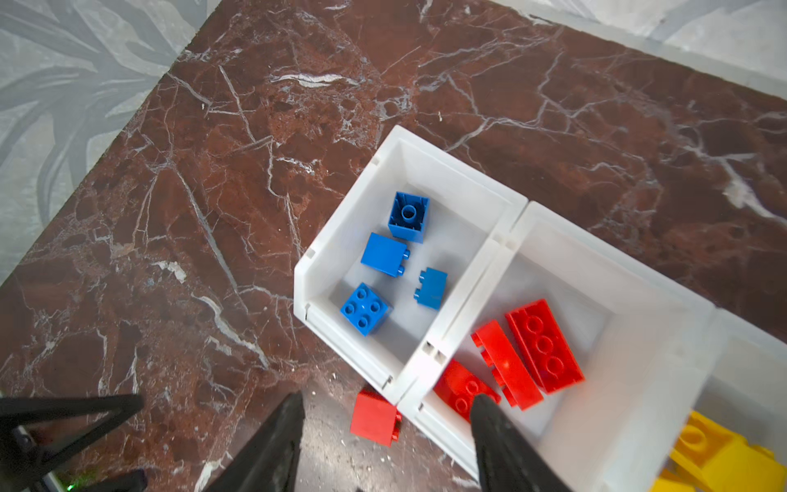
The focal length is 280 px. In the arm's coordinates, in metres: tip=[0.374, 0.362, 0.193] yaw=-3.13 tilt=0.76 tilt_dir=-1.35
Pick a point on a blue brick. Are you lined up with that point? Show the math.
Blue brick: pixel (365, 310)
Going straight down, the gripper lands at: (409, 366)
Error right in the picture ≈ -0.042 m
Error up in the picture ≈ 0.038 m
Picture right, in the arm's axes = (cos(yaw), sin(yaw)) = (cos(-3.13), sin(-3.13)) = (-1.000, -0.012)
Picture up, in the arm's axes = (-sin(yaw), cos(yaw)) = (0.012, -1.000)
Move = error right × picture right + error up × picture up = -0.042 × (-1.000, -0.012) + 0.038 × (0.012, -1.000) = (0.042, -0.037) m
New position = tip + move = (0.374, 0.362) + (0.042, -0.037) = (0.416, 0.325) m
Length of the move = √(0.042² + (-0.037)²) = 0.056 m
Lined up (within 0.02 m)? 0.056 ≥ 0.02, so no
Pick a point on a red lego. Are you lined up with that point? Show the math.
Red lego: pixel (550, 361)
Going straight down, the gripper lands at: (409, 366)
Error right in the picture ≈ 0.109 m
Error up in the picture ≈ -0.002 m
Picture right, in the arm's axes = (cos(yaw), sin(yaw)) = (cos(-3.13), sin(-3.13)) = (-1.000, -0.012)
Picture up, in the arm's axes = (-sin(yaw), cos(yaw)) = (0.012, -1.000)
Move = error right × picture right + error up × picture up = 0.109 × (-1.000, -0.012) + (-0.002) × (0.012, -1.000) = (-0.109, 0.001) m
New position = tip + move = (0.374, 0.362) + (-0.109, 0.001) = (0.265, 0.363) m
Length of the move = √((-0.109)² + 0.001²) = 0.109 m
Lined up (within 0.02 m)? 0.109 ≥ 0.02, so no
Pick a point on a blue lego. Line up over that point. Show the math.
Blue lego: pixel (411, 206)
Going straight down, the gripper lands at: (409, 366)
Error right in the picture ≈ 0.001 m
Error up in the picture ≈ 0.125 m
Picture right, in the arm's axes = (cos(yaw), sin(yaw)) = (cos(-3.13), sin(-3.13)) = (-1.000, -0.012)
Picture up, in the arm's axes = (-sin(yaw), cos(yaw)) = (0.012, -1.000)
Move = error right × picture right + error up × picture up = 0.001 × (-1.000, -0.012) + 0.125 × (0.012, -1.000) = (0.001, -0.125) m
New position = tip + move = (0.374, 0.362) + (0.001, -0.125) = (0.375, 0.237) m
Length of the move = √(0.001² + (-0.125)²) = 0.125 m
Lined up already (within 0.02 m)? 0.125 ≥ 0.02, so no
